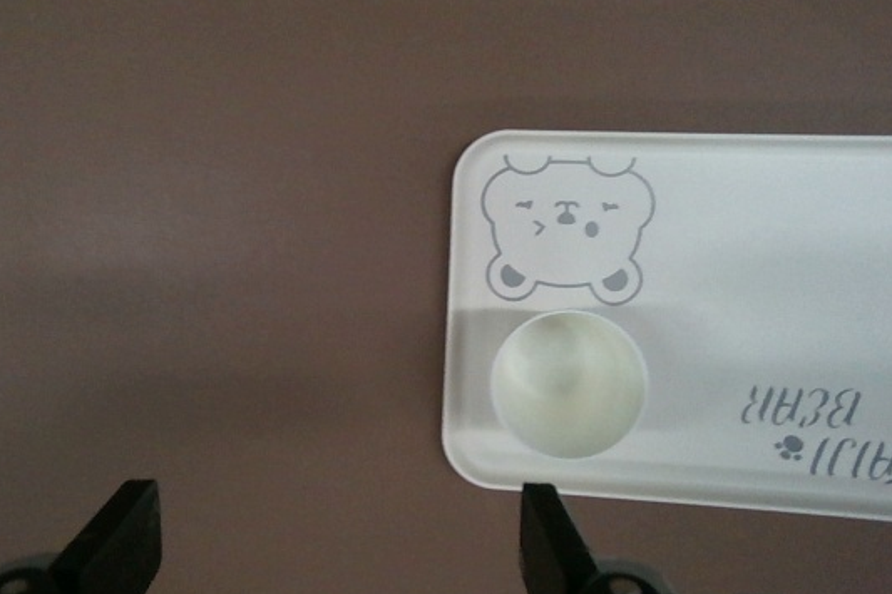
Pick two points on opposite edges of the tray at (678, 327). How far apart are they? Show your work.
Physical size ≈ 22.2 cm
Opposite edges: (676, 501), (682, 134)
Apparent size = √((682 − 676)² + (501 − 134)²) = 367 px
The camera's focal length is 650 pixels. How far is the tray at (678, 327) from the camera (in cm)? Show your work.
Distance from the camera = focal length × physical size ÷ apparent size = 650 × 22.2 ÷ 367 = 39.3 cm
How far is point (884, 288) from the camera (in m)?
0.377
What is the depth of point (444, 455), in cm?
41.7
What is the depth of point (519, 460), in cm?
40.5
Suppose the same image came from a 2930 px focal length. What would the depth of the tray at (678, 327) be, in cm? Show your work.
Distance from the camera = focal length × physical size ÷ apparent size = 2930 × 22.2 ÷ 367 = 177.2 cm
